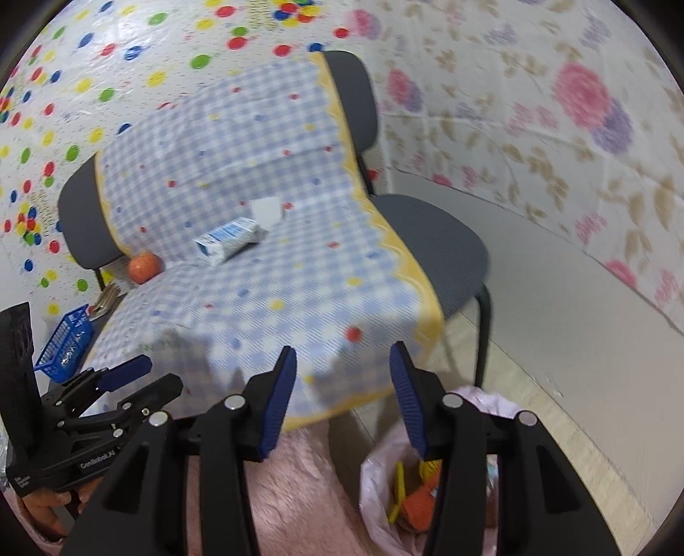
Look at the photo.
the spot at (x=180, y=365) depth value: 25.9cm
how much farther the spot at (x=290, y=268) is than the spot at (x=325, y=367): 10.4cm
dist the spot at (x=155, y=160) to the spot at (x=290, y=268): 39.6cm
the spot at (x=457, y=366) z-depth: 67.2cm
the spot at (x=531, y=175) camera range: 36.4cm
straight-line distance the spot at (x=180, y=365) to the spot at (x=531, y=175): 63.2cm
